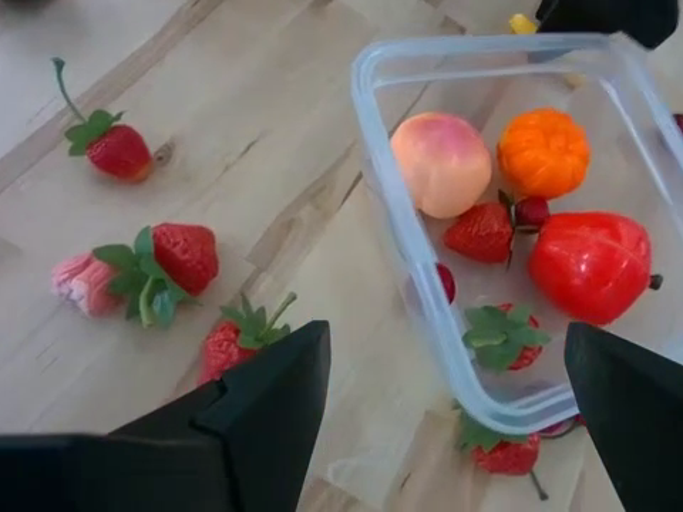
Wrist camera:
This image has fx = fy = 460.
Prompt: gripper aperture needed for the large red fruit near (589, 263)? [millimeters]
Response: Roughly 56mm.

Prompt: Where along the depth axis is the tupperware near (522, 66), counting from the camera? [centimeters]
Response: I'd estimate 23.8cm.

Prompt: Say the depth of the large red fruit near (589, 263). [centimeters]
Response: Estimated at 22.3cm.

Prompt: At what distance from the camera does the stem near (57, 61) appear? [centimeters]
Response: About 21.9cm from the camera.

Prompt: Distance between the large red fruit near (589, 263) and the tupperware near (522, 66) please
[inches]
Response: It's about 4.2in.

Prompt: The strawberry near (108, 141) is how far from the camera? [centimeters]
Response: That's 19.9cm.

